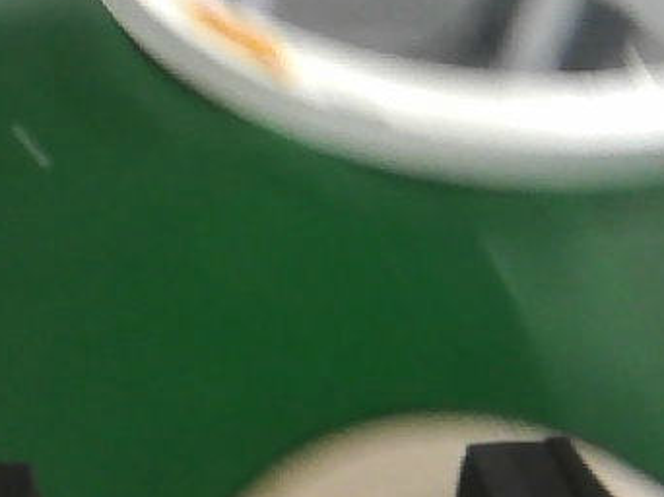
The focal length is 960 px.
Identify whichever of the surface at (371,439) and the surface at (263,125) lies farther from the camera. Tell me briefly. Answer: The surface at (263,125), it's more distant.
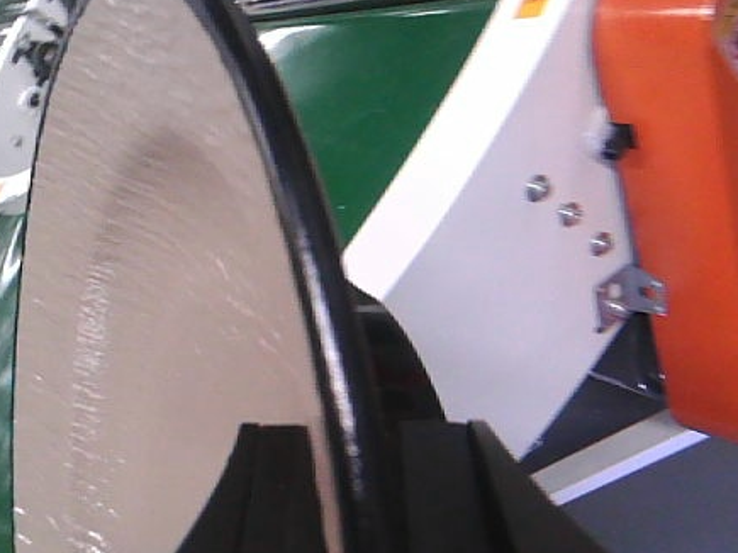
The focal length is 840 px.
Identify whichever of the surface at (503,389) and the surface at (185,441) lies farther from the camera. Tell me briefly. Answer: The surface at (503,389), it's more distant.
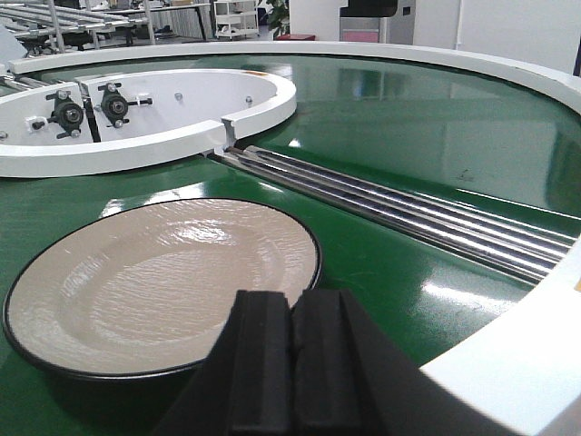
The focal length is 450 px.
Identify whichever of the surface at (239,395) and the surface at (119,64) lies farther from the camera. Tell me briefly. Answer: The surface at (119,64), it's more distant.
